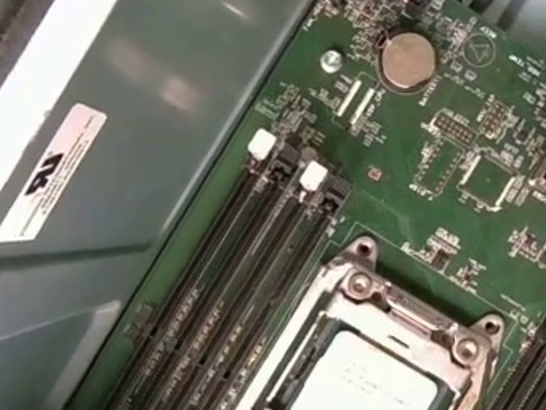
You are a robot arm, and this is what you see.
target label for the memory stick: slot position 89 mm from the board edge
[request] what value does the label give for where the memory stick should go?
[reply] the label says 89 mm.
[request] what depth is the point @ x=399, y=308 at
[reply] 22 centimeters
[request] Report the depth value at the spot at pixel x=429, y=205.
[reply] 23 centimeters
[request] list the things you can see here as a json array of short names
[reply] ["green circuit board", "cpu in a metal socket frame", "memory slots", "white slot latches", "round coin battery", "grey metal panel", "white label"]
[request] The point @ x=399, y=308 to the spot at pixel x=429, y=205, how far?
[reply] 4 centimeters
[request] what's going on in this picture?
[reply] it's a close-up of a green computer motherboard with a cpu socket, memory slots and a coin battery, next to a grey metal panel with a white label on it.
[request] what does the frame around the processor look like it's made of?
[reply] it looks like it's made of silvery metal.
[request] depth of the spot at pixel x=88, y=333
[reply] 23 centimeters
